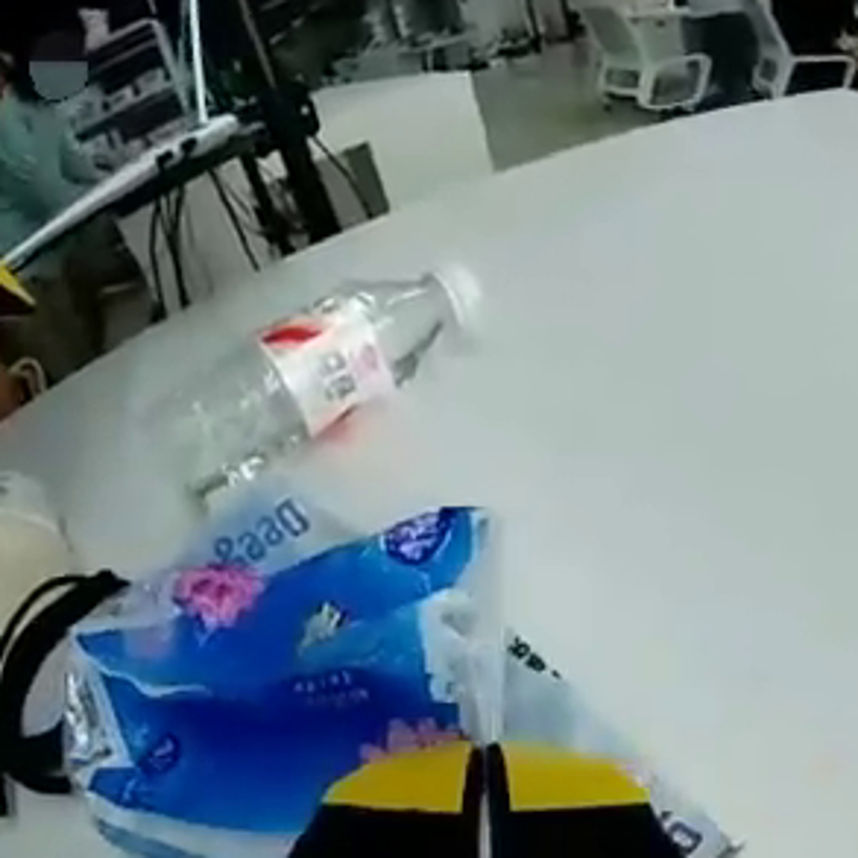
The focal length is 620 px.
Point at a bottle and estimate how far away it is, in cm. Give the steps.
Location: (352, 349)
Edge pixels: (290, 317), (348, 412)
Size in the image = sqrt((348 - 290)**2 + (412 - 317)**2) = 111 px
Physical size ~ 5.4 cm
Distance from the camera = focal length * physical size / size in the image = 620 * 5.4 / 111 = 30.2 cm
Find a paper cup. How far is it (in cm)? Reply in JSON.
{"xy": [7, 549], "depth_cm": 23.1}
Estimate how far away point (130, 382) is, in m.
0.445
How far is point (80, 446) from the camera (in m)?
0.388
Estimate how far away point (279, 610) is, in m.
0.161
